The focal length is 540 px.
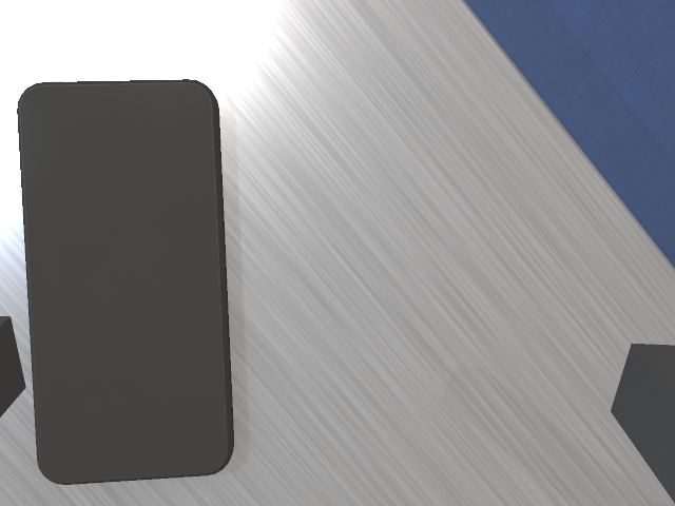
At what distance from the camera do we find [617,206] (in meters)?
0.213

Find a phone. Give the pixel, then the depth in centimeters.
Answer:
(126, 279), 19.4 centimeters

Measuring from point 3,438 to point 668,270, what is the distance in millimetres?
265

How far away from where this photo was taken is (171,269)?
0.639ft

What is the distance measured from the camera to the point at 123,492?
20.4 cm

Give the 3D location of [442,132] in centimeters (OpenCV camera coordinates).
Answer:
(4.1, -4.7, 20.8)

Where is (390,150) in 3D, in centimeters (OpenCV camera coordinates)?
(2.0, -4.0, 20.7)

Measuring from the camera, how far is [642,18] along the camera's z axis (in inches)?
41.06

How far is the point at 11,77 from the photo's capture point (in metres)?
0.197

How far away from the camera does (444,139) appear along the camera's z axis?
208mm

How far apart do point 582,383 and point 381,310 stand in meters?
0.086

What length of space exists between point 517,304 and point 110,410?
0.158 metres

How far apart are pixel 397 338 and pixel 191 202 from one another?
93 mm

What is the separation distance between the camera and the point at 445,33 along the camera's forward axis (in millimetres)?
207

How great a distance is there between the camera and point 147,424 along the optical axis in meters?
0.196

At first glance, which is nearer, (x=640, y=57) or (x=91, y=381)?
(x=91, y=381)
